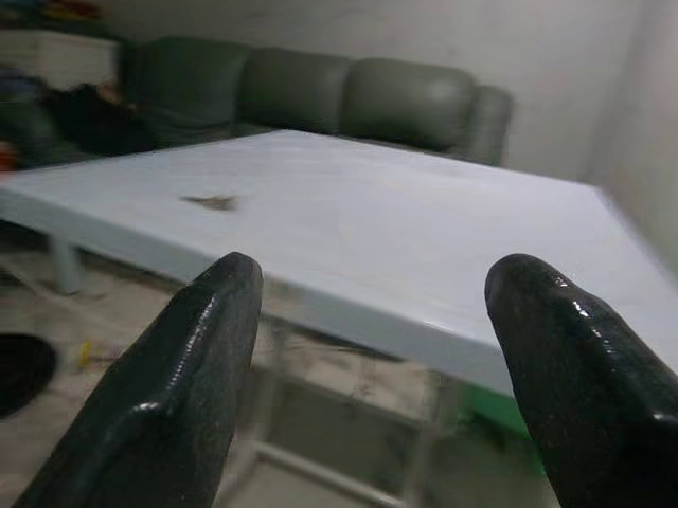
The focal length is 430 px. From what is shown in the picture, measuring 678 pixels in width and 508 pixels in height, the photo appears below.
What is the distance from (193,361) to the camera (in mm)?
62

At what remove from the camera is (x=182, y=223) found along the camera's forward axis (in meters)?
0.443

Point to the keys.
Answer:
(212, 200)

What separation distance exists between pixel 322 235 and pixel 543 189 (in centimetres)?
54.2

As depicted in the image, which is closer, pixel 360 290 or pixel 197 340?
pixel 197 340

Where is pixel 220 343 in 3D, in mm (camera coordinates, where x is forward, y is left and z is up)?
(71, 20, -15)

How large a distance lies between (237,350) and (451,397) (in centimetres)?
79.3

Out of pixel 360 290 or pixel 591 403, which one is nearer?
pixel 591 403

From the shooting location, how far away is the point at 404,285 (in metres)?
0.377

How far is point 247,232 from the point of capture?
44.4 centimetres

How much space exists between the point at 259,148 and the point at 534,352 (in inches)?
32.39

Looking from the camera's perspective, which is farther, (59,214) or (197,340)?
(59,214)

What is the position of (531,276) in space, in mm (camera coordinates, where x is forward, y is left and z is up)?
(87, -39, -5)

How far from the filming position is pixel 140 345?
6.4cm

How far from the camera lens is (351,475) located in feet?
3.223

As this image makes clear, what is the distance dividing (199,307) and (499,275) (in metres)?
0.066

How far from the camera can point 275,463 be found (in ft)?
3.263

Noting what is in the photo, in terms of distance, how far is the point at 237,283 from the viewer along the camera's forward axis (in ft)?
0.275
